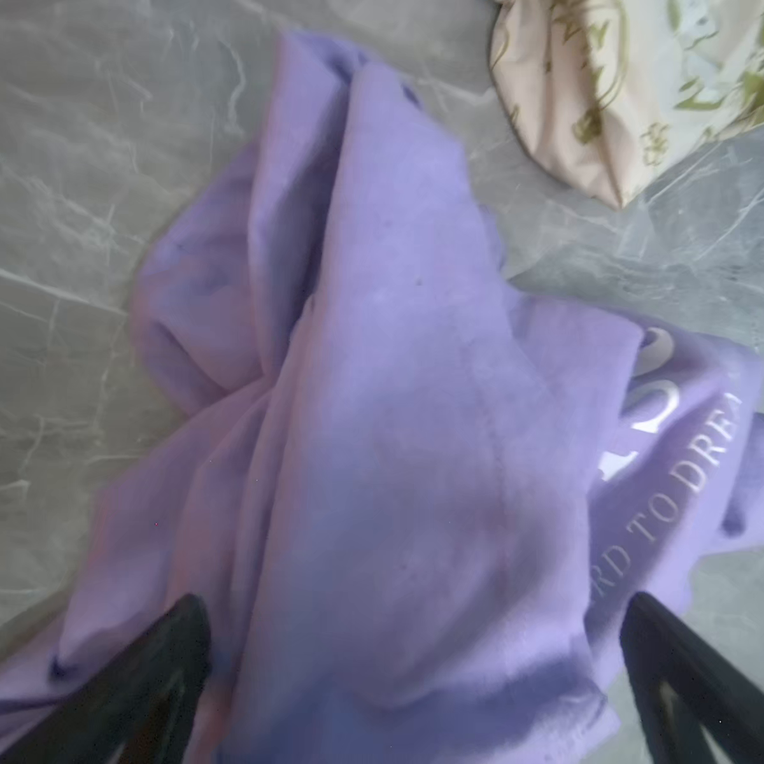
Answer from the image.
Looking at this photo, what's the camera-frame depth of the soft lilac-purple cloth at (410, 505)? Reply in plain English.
The soft lilac-purple cloth at (410, 505) lies at roughly 10.6 centimeters from the camera.
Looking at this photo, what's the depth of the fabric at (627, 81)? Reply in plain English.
The fabric at (627, 81) lies at roughly 16.5 centimeters from the camera.
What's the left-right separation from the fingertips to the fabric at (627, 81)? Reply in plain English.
The lateral shift required before the jaws line up with the fabric at (627, 81) is 8.2 centimeters to the right.
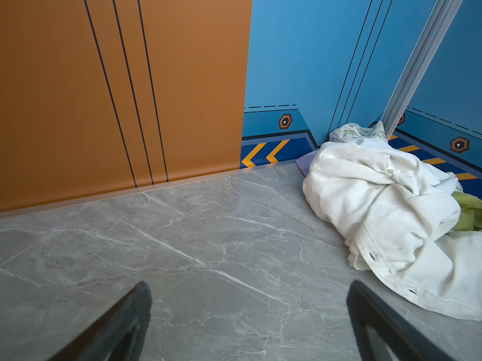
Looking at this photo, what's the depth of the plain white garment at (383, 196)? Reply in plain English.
The plain white garment at (383, 196) lies at roughly 39.3 centimeters from the camera.
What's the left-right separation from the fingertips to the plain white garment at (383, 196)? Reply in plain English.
The lateral shift required before the jaws line up with the plain white garment at (383, 196) is 26.0 centimeters to the right.
